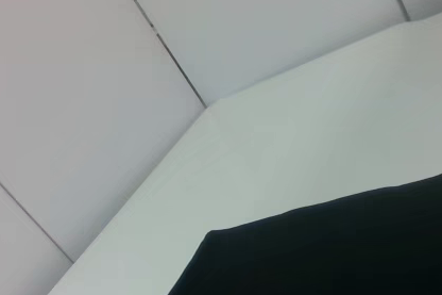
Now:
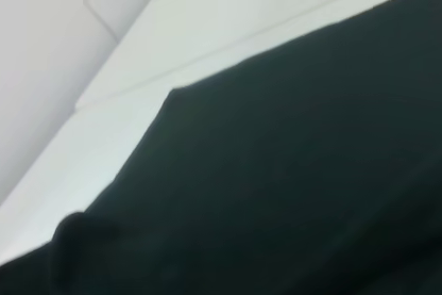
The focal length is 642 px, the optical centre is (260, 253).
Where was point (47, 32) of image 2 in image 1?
out of view
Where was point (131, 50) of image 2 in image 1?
[82, 283]
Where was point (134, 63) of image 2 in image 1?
out of view
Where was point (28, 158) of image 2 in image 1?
out of view
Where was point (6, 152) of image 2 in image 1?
out of view
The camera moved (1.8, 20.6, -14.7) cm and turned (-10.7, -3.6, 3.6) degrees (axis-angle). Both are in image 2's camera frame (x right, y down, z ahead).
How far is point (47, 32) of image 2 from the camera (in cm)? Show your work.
Match in image 1: out of view, so can't triangulate
Depth ≈ 102.4 cm
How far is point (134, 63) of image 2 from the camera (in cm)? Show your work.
Match in image 1: out of view, so can't triangulate
Depth ≈ 94.2 cm
